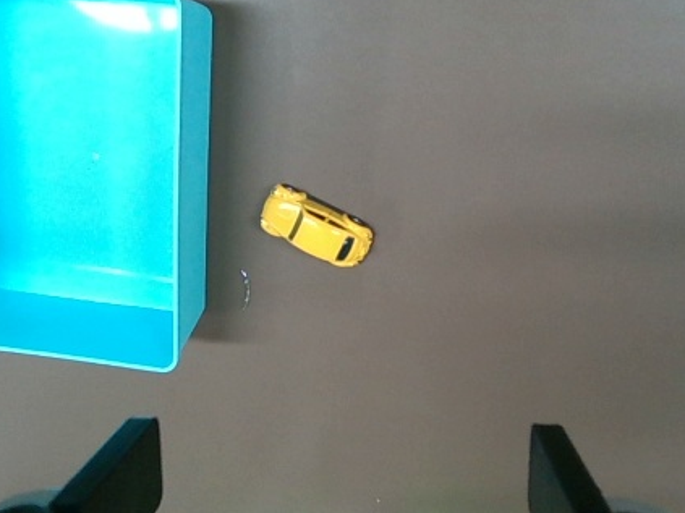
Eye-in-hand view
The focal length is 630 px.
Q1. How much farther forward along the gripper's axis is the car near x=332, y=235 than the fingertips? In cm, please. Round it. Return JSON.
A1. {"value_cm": 41}

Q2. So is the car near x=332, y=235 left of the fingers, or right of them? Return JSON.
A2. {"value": "left"}

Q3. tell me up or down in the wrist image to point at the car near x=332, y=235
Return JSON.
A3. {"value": "up"}

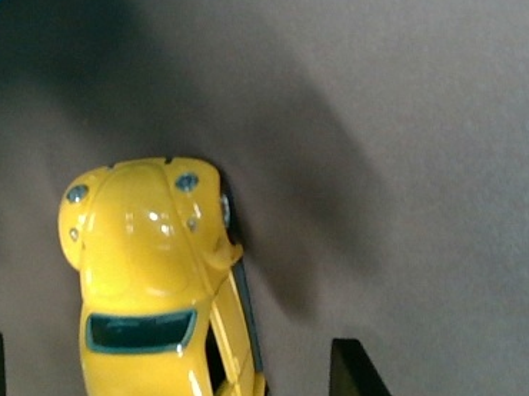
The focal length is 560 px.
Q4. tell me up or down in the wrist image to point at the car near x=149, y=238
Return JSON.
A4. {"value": "up"}

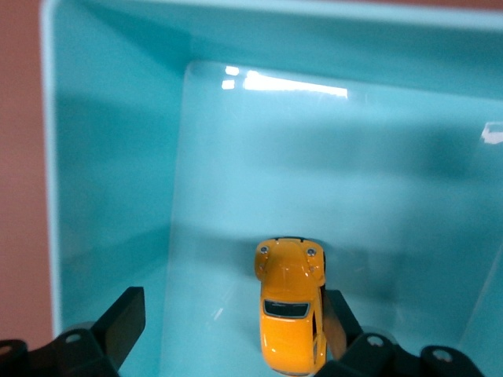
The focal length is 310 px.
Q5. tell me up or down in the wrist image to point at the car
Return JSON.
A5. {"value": "up"}

